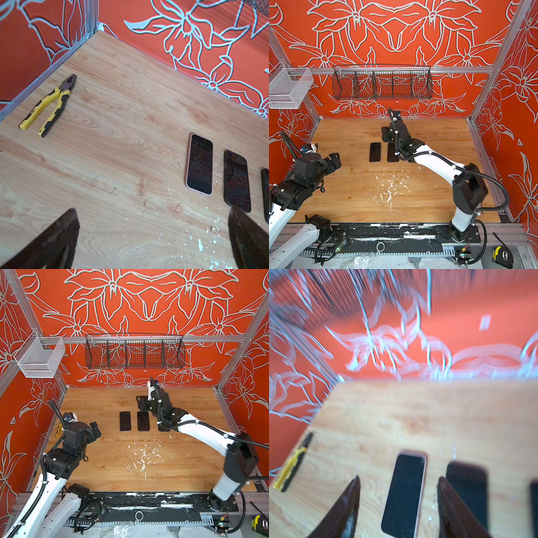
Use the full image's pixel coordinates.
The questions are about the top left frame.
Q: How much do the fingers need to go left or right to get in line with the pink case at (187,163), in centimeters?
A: Right: 10.2 centimeters
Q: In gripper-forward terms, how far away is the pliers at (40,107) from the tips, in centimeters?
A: 26.2 centimeters
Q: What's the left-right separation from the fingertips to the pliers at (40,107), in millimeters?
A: Left: 242 millimeters
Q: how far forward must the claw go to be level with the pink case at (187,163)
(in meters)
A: 0.258 meters
